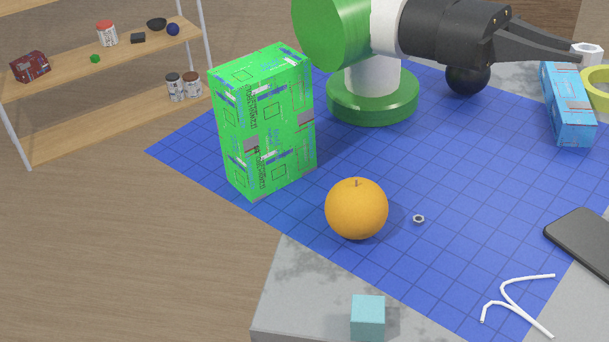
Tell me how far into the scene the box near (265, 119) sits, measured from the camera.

Around 66.3 centimeters

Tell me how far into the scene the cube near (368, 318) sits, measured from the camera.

Around 54.1 centimeters

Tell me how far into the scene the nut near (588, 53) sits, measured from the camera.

Around 53.1 centimeters

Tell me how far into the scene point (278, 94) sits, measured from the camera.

Around 65.7 centimeters

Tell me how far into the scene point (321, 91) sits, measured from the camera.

Around 91.5 centimeters

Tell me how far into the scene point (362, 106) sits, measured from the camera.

Around 81.2 centimeters

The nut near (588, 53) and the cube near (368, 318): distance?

Around 32.0 centimeters

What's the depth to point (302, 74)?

Around 66.6 centimeters

